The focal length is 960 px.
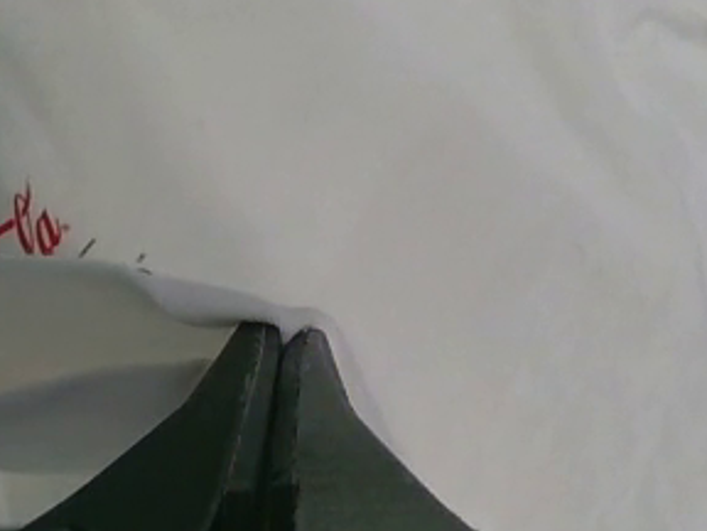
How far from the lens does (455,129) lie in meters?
0.316

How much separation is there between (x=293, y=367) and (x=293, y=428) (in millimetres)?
22

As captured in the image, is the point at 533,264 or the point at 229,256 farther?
the point at 533,264

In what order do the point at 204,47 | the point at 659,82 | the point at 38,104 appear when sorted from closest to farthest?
the point at 38,104, the point at 204,47, the point at 659,82

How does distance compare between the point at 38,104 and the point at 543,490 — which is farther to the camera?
the point at 543,490

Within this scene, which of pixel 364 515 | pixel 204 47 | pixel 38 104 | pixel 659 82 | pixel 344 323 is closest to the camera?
pixel 364 515

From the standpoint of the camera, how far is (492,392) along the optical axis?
353 millimetres

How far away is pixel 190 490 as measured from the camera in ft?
0.282

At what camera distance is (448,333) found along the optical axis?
0.334 metres

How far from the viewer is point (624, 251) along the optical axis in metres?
0.382

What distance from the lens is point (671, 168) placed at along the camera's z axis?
387 mm

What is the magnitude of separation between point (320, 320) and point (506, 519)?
13.1 cm

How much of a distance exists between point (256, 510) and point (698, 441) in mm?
400

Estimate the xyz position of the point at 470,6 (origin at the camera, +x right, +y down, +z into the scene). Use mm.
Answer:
(38, -85, 308)

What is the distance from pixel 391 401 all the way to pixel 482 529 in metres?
0.077

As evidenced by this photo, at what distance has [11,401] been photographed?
0.584ft

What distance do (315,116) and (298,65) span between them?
0.65 inches

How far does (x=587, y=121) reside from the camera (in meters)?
0.352

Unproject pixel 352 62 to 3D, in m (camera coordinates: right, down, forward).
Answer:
(0.000, -0.061, 0.286)

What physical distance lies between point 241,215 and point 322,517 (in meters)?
0.202

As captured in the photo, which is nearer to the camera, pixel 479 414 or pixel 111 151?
pixel 111 151

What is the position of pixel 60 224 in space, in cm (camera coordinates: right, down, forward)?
(-7.6, -1.1, 24.5)

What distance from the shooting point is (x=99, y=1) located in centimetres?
23.7
